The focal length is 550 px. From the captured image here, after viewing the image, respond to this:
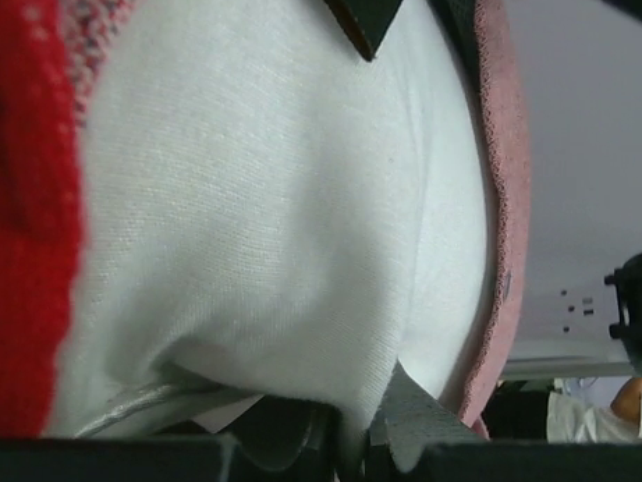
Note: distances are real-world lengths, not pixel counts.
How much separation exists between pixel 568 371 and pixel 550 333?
0.044m

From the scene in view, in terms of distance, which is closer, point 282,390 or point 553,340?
point 282,390

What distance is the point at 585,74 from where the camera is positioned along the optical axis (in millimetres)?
659

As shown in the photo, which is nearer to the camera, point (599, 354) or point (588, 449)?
point (588, 449)

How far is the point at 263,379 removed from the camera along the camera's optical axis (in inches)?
4.12

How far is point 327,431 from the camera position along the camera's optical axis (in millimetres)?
82

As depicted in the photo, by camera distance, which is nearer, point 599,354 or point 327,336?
point 327,336

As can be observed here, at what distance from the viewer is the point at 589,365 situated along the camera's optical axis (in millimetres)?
450

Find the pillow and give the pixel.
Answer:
[270,211]

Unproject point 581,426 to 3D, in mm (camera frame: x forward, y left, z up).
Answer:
(1908, -964, -687)

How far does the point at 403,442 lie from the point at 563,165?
737 mm

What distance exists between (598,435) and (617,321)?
1.767 m

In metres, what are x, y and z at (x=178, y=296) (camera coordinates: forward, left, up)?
(0.101, 0.026, -0.010)

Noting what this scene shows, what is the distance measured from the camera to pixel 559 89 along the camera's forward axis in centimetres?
68.0

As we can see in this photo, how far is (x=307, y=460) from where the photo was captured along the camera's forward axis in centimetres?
6.5

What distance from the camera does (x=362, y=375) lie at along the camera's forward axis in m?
0.103

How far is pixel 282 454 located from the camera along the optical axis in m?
0.066
